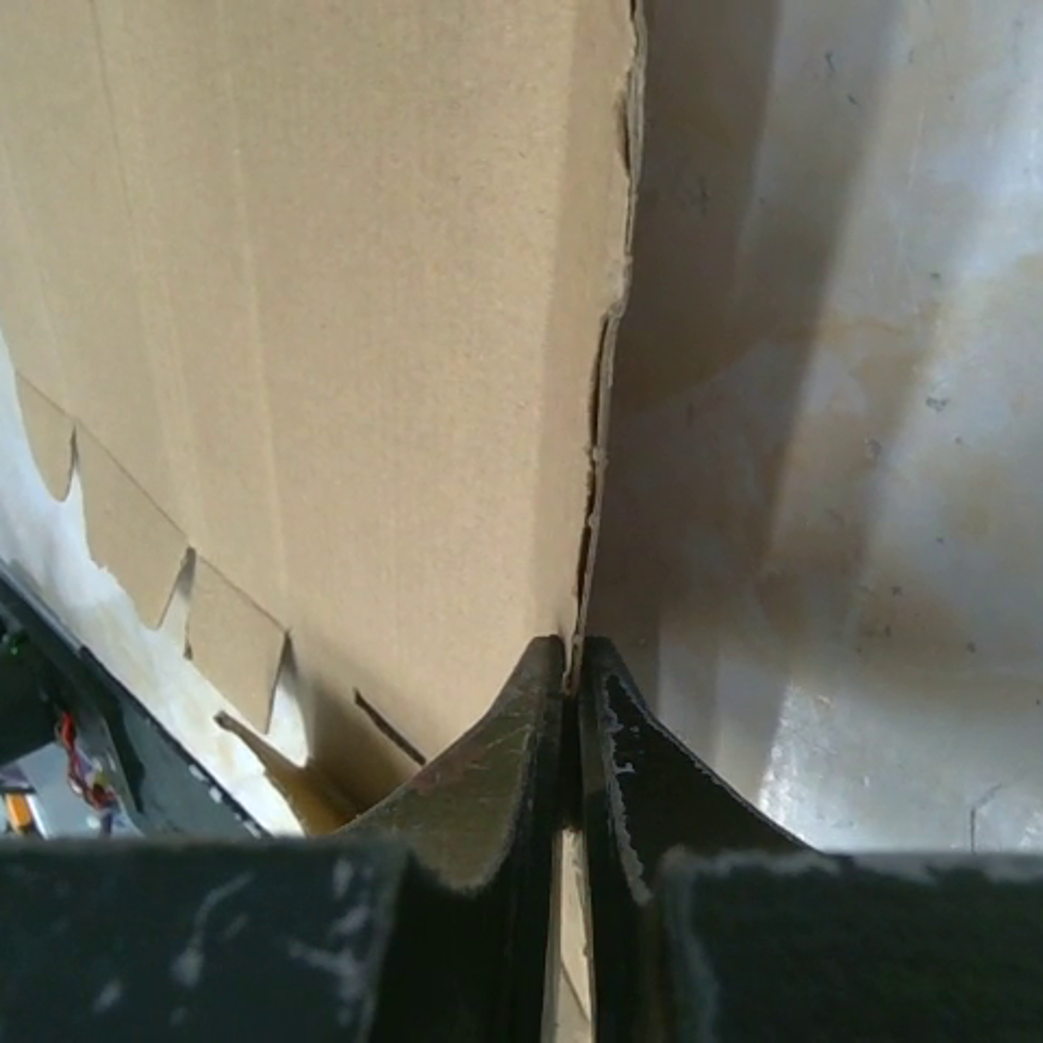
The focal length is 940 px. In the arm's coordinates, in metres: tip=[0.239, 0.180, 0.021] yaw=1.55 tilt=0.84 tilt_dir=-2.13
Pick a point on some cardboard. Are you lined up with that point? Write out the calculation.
Cardboard: at (298, 194)
Spot straight below the gripper: (625, 629)
Error right in the picture ≈ -0.072 m
Error up in the picture ≈ 0.064 m
Picture right, in the arm's axes = (cos(yaw), sin(yaw)) = (cos(1.55), sin(1.55)) = (0.021, 1.000)
Picture up, in the arm's axes = (-sin(yaw), cos(yaw)) = (-1.000, 0.021)
Move = error right · picture right + error up · picture up = -0.072 · (0.021, 1.000) + 0.064 · (-1.000, 0.021) = (-0.066, -0.071) m
Target = tip + move = (0.239, 0.180) + (-0.066, -0.071) = (0.173, 0.109) m
Distance to move = √((-0.066)² + (-0.071)²) = 0.097 m
Lined up (within 0.02 m)? 0.097 ≥ 0.02, so no
